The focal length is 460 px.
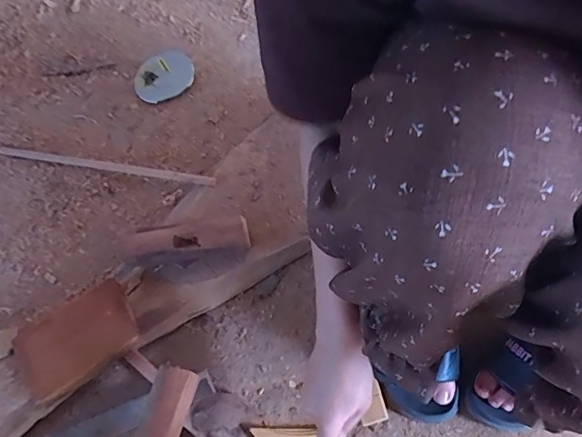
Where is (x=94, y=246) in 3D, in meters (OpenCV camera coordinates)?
(-0.295, 0.047, 0.766)

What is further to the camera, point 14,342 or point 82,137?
point 82,137

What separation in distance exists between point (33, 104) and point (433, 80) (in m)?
0.934

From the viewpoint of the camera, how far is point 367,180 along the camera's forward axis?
202mm

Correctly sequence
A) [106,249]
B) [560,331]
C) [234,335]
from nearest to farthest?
1. [560,331]
2. [234,335]
3. [106,249]

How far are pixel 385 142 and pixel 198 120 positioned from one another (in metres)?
0.710

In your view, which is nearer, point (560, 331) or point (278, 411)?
point (560, 331)

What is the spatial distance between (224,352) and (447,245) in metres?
0.528

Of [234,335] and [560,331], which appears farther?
[234,335]

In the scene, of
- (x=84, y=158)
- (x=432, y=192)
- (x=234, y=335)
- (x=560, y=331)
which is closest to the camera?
(x=432, y=192)

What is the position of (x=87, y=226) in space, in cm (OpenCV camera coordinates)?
(-31.2, 1.6, 79.0)

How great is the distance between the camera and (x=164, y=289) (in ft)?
2.244

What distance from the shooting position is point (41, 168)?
853 mm

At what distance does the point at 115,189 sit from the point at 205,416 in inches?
15.77

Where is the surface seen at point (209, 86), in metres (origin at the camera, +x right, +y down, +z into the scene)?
(-0.140, -0.237, 0.902)

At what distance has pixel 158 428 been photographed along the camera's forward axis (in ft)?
1.689

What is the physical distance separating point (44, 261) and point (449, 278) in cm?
72.5

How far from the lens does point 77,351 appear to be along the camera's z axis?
61.9 cm

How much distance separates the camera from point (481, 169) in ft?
0.532

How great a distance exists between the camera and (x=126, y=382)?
0.657 metres

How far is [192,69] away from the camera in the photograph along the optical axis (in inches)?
36.16

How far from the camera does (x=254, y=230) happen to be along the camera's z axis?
702 millimetres

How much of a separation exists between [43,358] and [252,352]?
251mm
